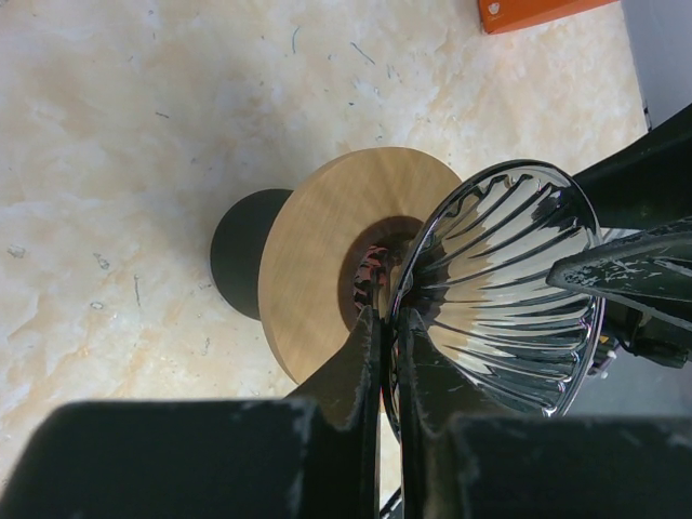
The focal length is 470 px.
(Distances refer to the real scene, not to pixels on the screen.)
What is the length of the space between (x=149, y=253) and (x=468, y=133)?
28.2 cm

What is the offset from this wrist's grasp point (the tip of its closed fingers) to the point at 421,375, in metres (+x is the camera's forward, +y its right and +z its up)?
(-0.058, 0.000, -0.003)

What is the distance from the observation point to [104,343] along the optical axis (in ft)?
0.933

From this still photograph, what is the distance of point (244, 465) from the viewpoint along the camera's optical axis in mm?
31

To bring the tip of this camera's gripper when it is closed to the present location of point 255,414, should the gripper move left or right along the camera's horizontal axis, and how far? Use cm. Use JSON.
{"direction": "left", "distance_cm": 2.1}

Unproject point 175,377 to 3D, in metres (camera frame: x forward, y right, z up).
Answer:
(0.308, -0.107, -0.075)

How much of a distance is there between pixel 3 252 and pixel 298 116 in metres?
0.187

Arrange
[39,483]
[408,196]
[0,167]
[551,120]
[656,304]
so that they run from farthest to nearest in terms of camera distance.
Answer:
1. [551,120]
2. [0,167]
3. [408,196]
4. [656,304]
5. [39,483]

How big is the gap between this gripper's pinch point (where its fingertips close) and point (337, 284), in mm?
48

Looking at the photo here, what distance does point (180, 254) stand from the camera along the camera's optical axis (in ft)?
0.984

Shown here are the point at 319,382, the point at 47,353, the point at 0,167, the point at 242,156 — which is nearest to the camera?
the point at 319,382

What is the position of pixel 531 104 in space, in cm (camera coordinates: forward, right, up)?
(45.5, 18.8, 15.7)

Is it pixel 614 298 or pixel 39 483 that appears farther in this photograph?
pixel 614 298

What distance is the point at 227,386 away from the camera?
1.074 ft

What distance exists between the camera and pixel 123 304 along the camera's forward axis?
28.7 cm

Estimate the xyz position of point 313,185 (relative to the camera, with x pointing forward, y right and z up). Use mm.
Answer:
(182, -12, 28)

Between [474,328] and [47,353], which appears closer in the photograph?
[474,328]

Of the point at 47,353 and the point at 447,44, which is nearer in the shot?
the point at 47,353

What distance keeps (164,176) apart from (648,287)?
0.260 metres

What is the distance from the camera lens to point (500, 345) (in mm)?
184

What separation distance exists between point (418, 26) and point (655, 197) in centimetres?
26.7

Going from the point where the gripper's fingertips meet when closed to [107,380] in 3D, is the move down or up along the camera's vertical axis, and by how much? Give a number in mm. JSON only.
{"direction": "down", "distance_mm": 52}

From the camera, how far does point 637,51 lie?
0.559 metres

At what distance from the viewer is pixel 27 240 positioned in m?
0.259

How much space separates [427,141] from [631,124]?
35.2 centimetres

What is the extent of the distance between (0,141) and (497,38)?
38.5 cm

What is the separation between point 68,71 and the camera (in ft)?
0.849
